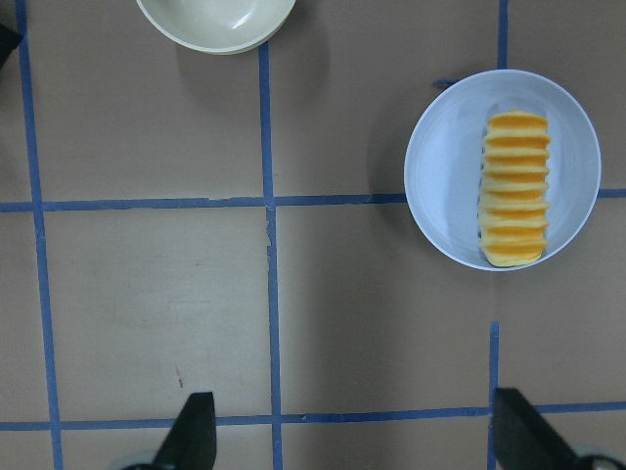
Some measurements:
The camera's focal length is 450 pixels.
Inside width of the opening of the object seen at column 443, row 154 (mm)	190
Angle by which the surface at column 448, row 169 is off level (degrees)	3
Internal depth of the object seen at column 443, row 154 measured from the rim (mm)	26
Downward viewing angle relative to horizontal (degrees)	84
